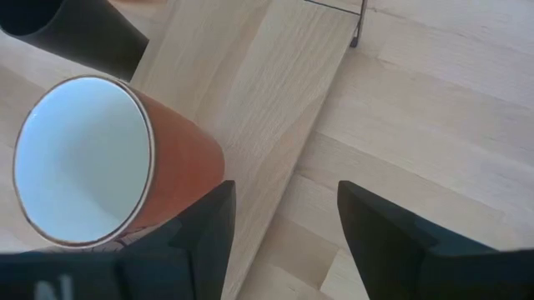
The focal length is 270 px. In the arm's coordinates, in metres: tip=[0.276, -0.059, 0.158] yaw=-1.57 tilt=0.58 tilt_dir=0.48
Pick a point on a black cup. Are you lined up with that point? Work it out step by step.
Black cup: pixel (80, 29)
Where the gripper would land: (325, 193)
Gap right in the picture ≈ -0.206 m
Gap up in the picture ≈ 0.145 m
Picture right, in the arm's axes = (cos(yaw), sin(yaw)) = (cos(-1.57), sin(-1.57)) = (0.001, -1.000)
Picture up, in the arm's axes = (-sin(yaw), cos(yaw)) = (1.000, 0.001)
Move = gap right · picture right + gap up · picture up = -0.206 · (0.001, -1.000) + 0.145 · (1.000, 0.001) = (0.145, 0.206) m
New position = tip + move = (0.276, -0.059) + (0.145, 0.206) = (0.421, 0.147) m
Length of the move = √(0.145² + 0.206²) = 0.252 m
Lined up (within 0.02 m)? 0.252 ≥ 0.02, so no
